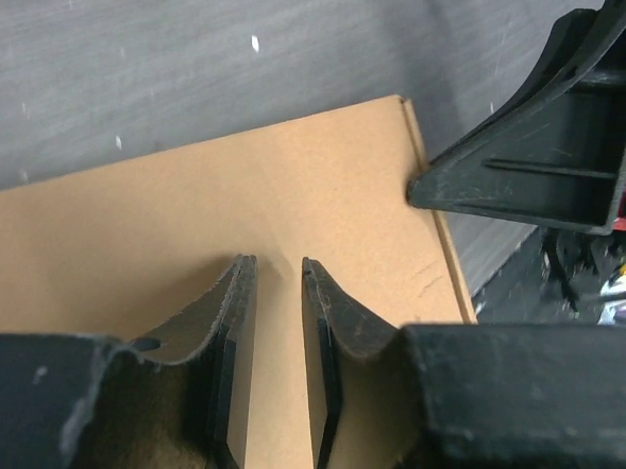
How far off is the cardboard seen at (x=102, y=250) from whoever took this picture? 0.140 meters.
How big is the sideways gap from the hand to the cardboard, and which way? Left 0.059 meters.
